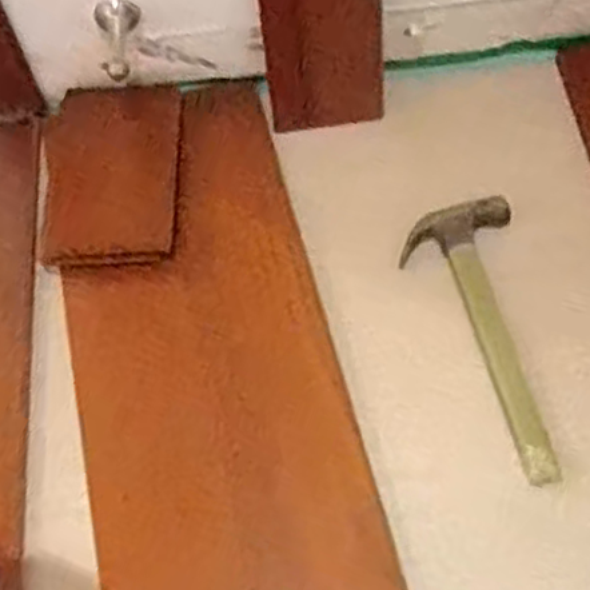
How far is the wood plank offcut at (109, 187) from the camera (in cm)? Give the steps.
Edge pixels: (108, 88), (107, 265)
True span: about 19.2 cm
Span in the image = sqrt((108 - 107)^2 + (265 - 88)^2) = 177 px
Focal length: about 910 px
Distance from the camera = focal length * true span / span in the image = 910 * 19.2 / 177 = 98.7 cm
